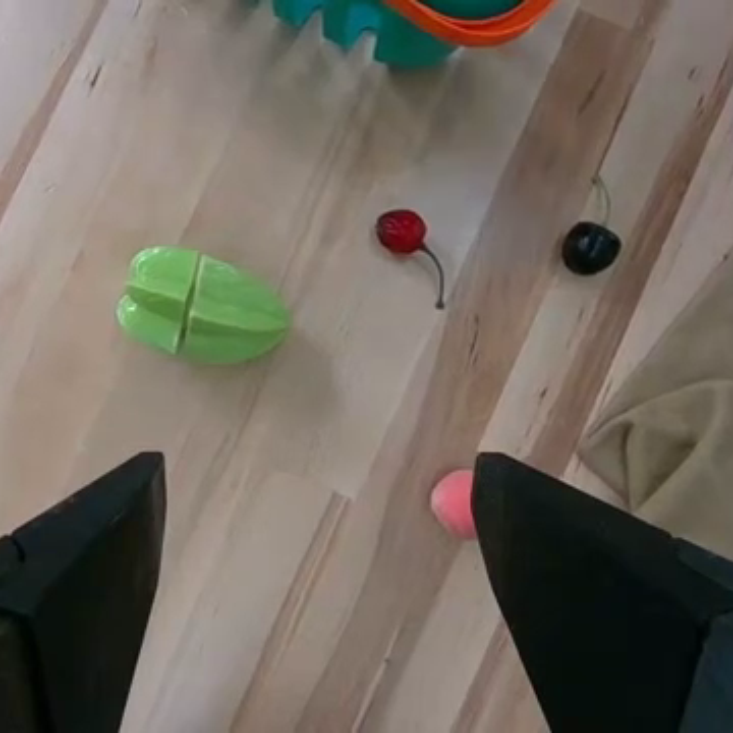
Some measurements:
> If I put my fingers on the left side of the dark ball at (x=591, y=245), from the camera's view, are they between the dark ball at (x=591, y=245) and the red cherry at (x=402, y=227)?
yes
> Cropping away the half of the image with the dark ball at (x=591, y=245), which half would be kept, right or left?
left
